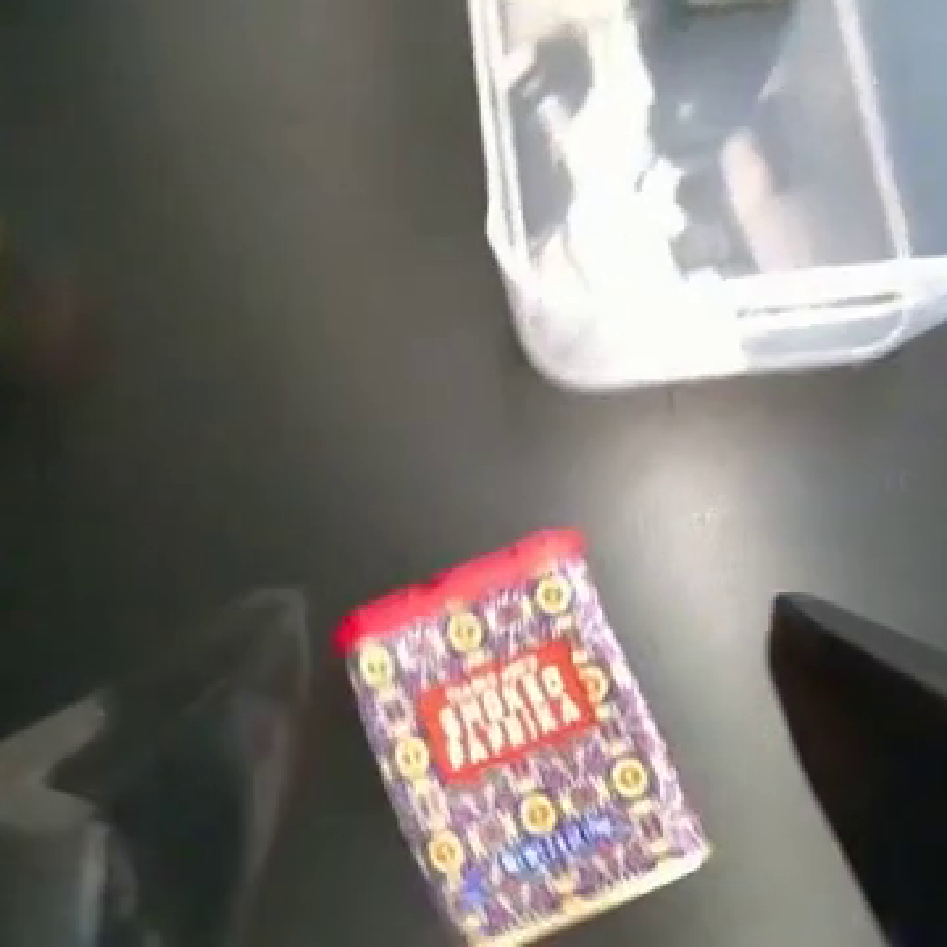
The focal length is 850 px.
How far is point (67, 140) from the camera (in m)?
0.29
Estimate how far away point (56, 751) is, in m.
0.06
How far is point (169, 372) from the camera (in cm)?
26.7
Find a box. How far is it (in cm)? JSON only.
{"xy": [519, 737], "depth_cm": 18.8}
